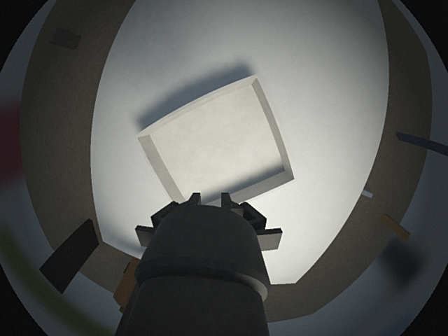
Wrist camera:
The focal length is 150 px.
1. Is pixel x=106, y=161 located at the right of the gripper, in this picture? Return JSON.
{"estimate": false}
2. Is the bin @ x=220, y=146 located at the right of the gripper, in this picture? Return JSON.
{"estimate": true}
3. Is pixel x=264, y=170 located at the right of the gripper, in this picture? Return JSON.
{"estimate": true}
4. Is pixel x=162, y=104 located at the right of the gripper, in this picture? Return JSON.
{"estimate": false}
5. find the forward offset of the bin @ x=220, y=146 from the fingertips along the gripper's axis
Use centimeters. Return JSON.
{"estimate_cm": 21.7}
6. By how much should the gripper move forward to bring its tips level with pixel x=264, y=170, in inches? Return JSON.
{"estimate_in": 8.5}
